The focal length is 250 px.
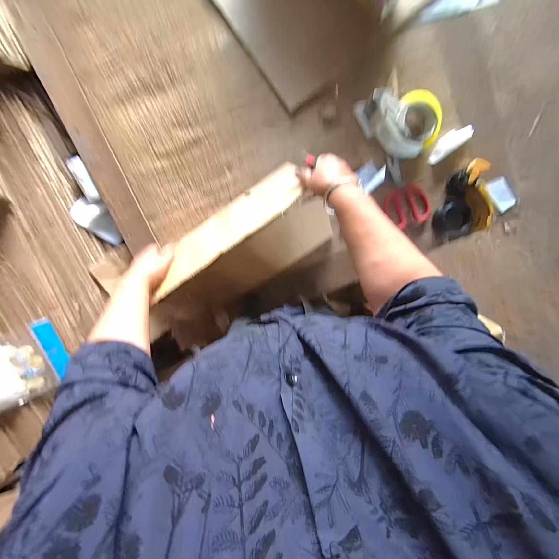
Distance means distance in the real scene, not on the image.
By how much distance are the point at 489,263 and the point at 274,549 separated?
5.395 feet

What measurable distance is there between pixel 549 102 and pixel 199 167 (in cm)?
153.1

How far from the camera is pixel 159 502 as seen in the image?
0.146 metres

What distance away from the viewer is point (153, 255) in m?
0.528

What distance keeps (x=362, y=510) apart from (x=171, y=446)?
129 mm

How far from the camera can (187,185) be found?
647mm

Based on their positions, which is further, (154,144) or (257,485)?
(154,144)

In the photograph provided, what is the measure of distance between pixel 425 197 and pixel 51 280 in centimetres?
95.3

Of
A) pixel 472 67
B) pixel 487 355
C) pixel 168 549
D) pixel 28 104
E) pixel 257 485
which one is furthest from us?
pixel 28 104

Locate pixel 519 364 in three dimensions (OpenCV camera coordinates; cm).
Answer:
(20.0, 7.0, 20.4)

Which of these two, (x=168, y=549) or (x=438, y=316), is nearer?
(x=168, y=549)

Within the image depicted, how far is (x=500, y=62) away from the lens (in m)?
1.097

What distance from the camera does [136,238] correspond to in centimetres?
66.6

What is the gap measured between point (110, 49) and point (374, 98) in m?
0.628

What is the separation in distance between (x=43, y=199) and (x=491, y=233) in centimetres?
187.0

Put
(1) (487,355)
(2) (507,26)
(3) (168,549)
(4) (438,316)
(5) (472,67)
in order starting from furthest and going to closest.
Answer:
1. (2) (507,26)
2. (5) (472,67)
3. (4) (438,316)
4. (1) (487,355)
5. (3) (168,549)

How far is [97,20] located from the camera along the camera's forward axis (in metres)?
0.569

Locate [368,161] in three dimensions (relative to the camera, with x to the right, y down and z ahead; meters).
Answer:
(0.223, -0.296, 0.616)

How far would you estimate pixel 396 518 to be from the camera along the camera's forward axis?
0.464ft

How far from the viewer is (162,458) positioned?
0.539 ft

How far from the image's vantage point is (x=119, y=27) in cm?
57.2

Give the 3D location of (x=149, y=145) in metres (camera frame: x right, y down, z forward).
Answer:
(-0.333, -0.342, 0.629)
